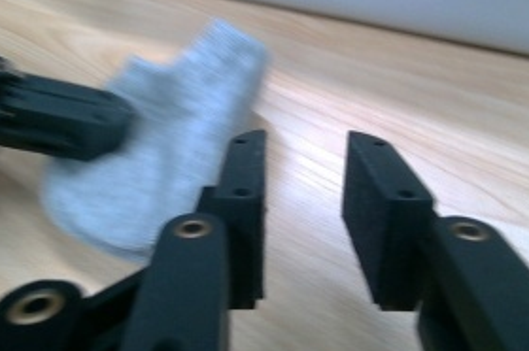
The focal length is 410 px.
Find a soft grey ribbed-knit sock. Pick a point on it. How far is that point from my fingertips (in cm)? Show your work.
Where the fingertips would meet: at (303, 174), depth ≈ 11.2 cm
Soft grey ribbed-knit sock: at (112, 197), depth ≈ 13.9 cm
Ahead = object depth - fingertip depth = 13.9 - 11.2 = 2.7 cm
Right of the fingertips ≈ -6.3 cm
Down from the fingertips ≈ 0.9 cm
Distance = sqrt(ahead^2 + right^2 + down^2) = sqrt(2.7^2 + (-6.3)^2 + 0.9^2) = 6.9 cm
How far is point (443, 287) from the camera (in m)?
0.065
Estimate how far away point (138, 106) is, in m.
0.151
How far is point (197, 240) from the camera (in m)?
0.064
